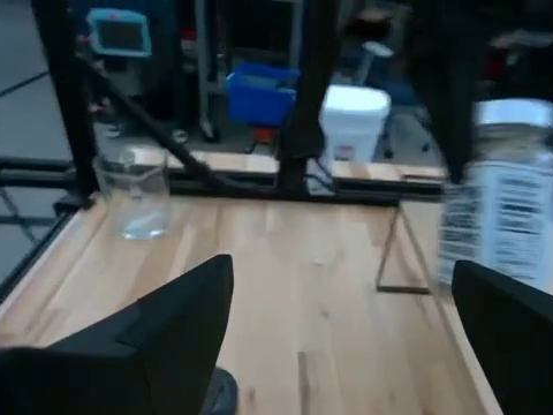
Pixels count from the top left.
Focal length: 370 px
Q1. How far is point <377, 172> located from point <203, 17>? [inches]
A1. Roughly 79.9 in

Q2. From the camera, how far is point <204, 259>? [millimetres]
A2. Roughly 573 mm

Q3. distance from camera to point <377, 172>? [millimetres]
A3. Roughly 829 mm

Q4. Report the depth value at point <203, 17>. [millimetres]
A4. Roughly 2386 mm

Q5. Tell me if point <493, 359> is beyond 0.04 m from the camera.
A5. Yes

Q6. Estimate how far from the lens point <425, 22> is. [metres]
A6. Roughly 0.179 m

